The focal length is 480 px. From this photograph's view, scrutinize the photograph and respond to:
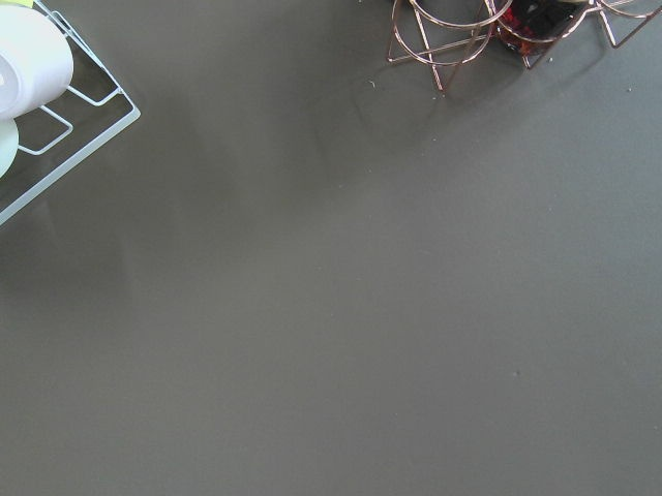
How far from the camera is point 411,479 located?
0.422 m

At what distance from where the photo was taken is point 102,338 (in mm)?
440

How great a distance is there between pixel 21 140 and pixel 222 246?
0.217 meters

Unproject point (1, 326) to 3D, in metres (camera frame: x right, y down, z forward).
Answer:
(-0.304, 0.069, 0.441)

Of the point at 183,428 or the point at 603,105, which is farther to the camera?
the point at 603,105

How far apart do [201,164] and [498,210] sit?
0.930ft

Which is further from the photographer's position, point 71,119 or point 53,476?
point 71,119

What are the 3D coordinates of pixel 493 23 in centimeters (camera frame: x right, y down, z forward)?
(15.4, -21.6, 45.6)

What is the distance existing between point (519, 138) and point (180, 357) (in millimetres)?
378

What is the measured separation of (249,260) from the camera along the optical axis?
0.447 m

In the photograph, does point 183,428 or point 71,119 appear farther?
point 71,119

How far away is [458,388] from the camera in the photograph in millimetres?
431

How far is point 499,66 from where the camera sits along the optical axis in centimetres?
46.8

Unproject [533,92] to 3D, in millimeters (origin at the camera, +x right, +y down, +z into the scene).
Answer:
(195, -153, 465)

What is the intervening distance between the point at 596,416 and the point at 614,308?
9.9 cm

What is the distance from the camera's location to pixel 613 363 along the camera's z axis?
43.5 centimetres

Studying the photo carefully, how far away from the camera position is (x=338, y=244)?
0.448 m

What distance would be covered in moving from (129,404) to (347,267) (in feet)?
0.761

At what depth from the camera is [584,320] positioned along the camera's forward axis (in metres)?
0.439

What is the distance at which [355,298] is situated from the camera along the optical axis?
0.441 meters

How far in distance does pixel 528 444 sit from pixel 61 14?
600mm
